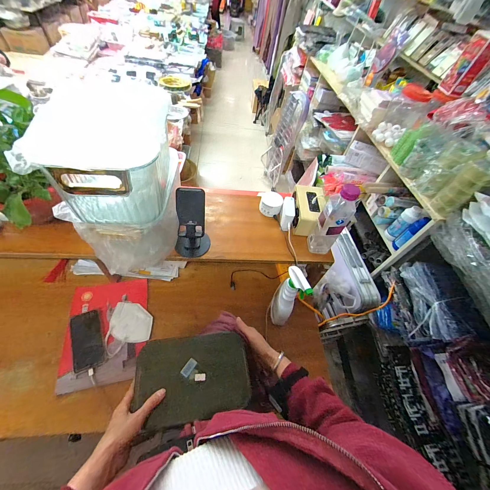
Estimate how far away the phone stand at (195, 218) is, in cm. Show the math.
Edges: (193, 187), (192, 258)
Real span across the view ≈ 17.4 cm
Apparent span = √((193 − 192)² + (258 − 187)²) = 71 px
Focal length ≈ 230 px
Distance from the camera = focal length × real span ÷ apparent span = 230 × 17.4 ÷ 71 = 56.4 cm
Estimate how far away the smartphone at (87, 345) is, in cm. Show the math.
Edges: (85, 312), (90, 368)
Real span across the view ≈ 15.3 cm
Apparent span = √((90 − 85)² + (368 − 312)²) = 56 px
Distance from the camera = focal length × real span ÷ apparent span = 230 × 15.3 ÷ 56 = 62.8 cm
